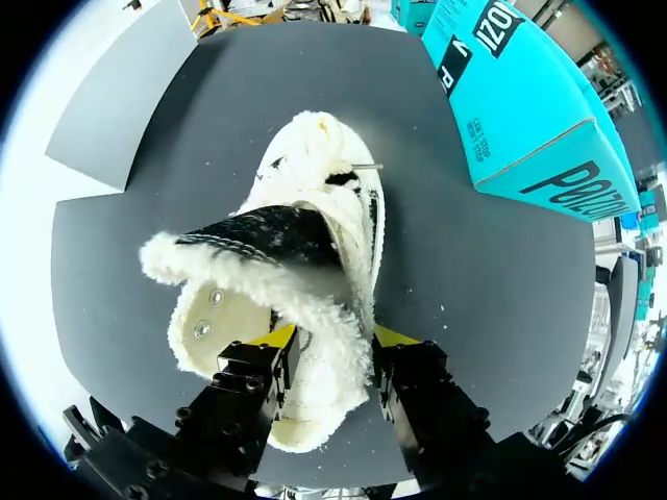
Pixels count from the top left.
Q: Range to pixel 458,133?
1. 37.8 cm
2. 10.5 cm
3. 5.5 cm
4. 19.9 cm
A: 4
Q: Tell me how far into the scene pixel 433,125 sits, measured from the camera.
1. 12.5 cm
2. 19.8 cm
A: 2
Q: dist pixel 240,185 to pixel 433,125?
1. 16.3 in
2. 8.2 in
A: 2
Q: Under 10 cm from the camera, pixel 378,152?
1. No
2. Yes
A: 1
